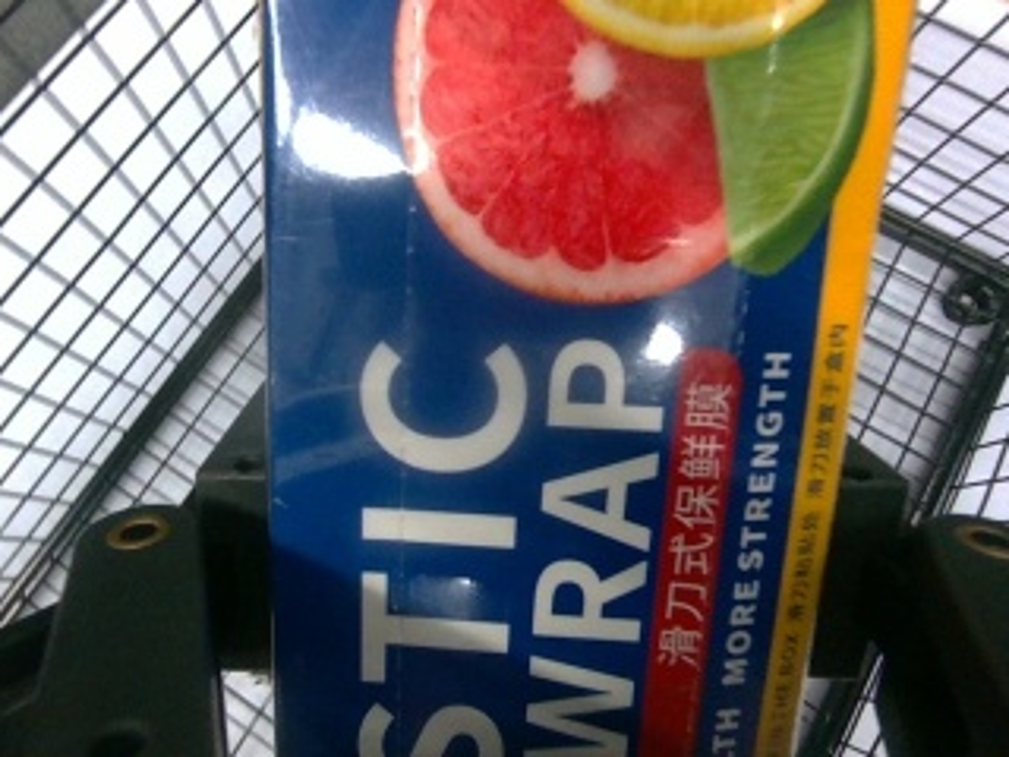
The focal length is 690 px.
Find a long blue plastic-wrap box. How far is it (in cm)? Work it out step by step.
Position in the image: (537, 392)
Endpoints: (269, 378), (852, 378)
Size in the image = 852 − 269 = 583 px
Real size ≈ 4.7 cm
Depth = focal length × real size / size in the image = 690 × 4.7 / 583 = 5.6 cm
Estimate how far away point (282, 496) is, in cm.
5.9
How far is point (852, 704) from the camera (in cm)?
17.9
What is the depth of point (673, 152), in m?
0.051
